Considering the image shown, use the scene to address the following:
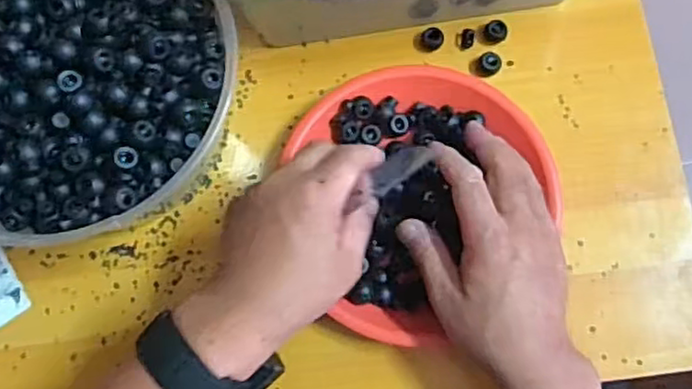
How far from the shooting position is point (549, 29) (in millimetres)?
518

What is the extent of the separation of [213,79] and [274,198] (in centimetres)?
9.5

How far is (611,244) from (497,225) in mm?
132

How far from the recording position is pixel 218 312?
1.203 ft

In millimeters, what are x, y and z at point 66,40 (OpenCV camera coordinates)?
(-172, -95, 410)

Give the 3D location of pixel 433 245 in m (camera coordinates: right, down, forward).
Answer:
(0.057, 0.033, 0.435)

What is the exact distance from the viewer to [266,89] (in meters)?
0.52

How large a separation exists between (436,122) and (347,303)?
0.477 ft

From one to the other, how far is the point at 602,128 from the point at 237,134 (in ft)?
0.90

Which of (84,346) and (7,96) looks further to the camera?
(84,346)

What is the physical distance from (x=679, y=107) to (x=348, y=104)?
846 mm

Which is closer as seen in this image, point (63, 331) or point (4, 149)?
point (4, 149)

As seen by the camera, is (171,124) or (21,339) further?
(21,339)

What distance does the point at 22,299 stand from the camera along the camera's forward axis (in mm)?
487

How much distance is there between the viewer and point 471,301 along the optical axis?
1.327ft

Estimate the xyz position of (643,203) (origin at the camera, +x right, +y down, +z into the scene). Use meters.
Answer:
(0.219, 0.007, 0.493)

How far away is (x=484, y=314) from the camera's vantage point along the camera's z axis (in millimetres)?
400

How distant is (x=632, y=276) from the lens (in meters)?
0.48

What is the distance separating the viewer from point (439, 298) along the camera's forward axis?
0.42m

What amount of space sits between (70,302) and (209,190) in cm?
12.8

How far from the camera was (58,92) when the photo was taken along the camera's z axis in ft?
1.30
